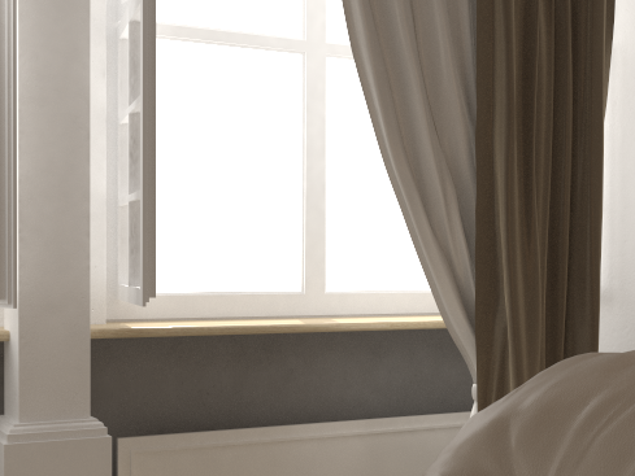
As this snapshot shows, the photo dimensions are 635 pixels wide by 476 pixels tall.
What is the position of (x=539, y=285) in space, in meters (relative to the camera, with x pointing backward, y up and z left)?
(-3.56, -0.15, -0.70)

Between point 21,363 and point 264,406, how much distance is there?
3.24ft

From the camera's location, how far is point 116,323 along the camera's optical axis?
12.7ft

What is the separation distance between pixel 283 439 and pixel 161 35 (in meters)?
1.45

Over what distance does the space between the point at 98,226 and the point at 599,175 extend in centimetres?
164

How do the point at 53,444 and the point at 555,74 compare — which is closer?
the point at 53,444

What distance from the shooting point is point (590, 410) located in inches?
48.3

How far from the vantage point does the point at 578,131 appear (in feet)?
12.2

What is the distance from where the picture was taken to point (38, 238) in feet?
11.1

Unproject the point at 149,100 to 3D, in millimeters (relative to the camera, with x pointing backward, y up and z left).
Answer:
(-3345, 387, 468)

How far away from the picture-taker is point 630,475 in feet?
3.59

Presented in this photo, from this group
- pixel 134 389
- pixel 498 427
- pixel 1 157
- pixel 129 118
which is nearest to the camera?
pixel 498 427

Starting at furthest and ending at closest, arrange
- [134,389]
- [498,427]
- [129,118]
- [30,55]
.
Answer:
[134,389] > [129,118] > [30,55] > [498,427]

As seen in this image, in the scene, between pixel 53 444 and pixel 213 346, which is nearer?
pixel 53 444

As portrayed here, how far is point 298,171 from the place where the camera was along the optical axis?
4.31 m

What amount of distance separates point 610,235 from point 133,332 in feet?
5.44

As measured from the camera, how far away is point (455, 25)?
358 cm

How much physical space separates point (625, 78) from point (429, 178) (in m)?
0.89

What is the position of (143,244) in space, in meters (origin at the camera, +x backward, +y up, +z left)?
(-3.31, -0.02, 0.48)

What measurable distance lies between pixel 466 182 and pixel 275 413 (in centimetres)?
112

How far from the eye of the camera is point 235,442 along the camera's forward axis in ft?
12.8

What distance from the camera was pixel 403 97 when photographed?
3.54 metres

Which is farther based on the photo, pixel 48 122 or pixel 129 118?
pixel 129 118
